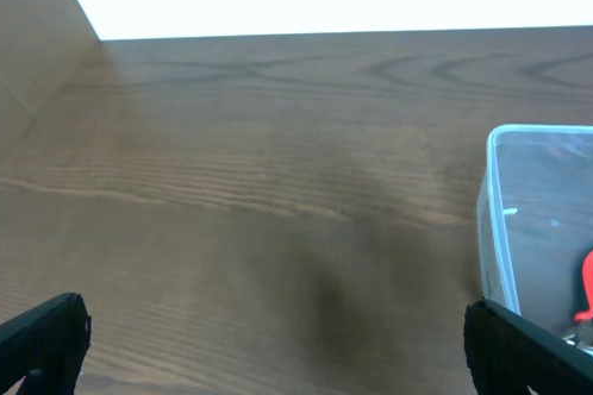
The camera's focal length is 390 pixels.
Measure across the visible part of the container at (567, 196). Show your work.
Real size ≈ 16.6 cm
Opposite edges: (566, 126), (566, 330)
Apparent size = 330 - 126 = 204 px
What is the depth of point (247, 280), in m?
0.385
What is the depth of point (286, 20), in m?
0.627
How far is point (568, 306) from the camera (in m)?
0.320
